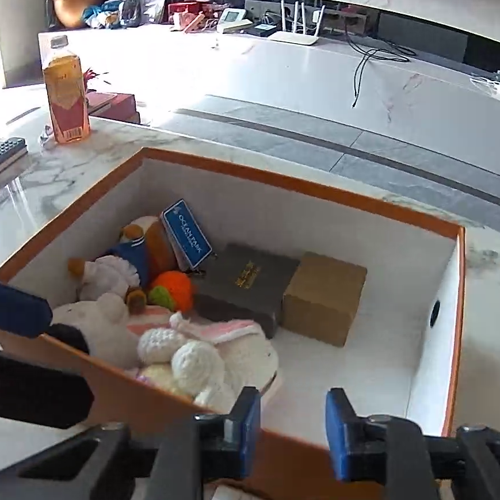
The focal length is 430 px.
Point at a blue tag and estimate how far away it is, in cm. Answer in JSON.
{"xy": [187, 239], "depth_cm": 38.7}
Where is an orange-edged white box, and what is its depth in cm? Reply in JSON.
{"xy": [302, 185], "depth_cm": 34.8}
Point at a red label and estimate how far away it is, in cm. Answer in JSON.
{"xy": [66, 98], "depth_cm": 56.4}
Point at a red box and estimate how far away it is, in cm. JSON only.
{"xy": [115, 106], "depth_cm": 97.3}
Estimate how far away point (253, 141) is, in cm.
153.8
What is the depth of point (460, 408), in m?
0.343
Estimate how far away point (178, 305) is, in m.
0.354
